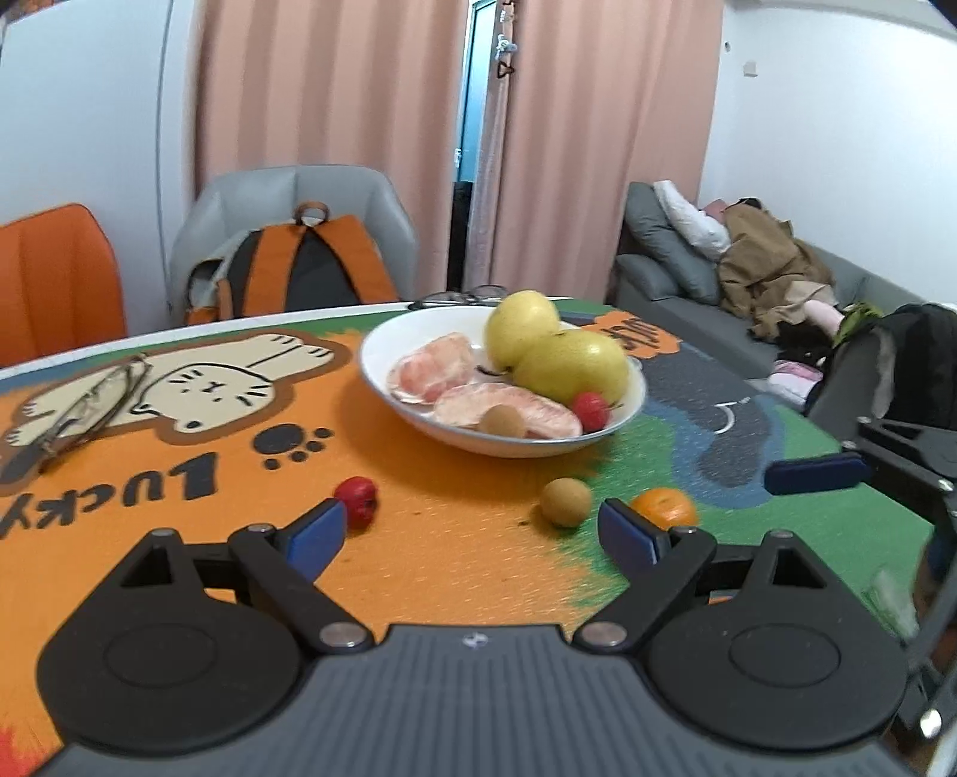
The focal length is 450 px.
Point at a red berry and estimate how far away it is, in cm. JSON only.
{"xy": [357, 492], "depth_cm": 20.7}
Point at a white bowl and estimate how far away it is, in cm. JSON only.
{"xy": [404, 333], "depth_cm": 34.8}
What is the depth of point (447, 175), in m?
1.433
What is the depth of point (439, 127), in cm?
134.3
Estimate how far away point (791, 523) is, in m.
0.236
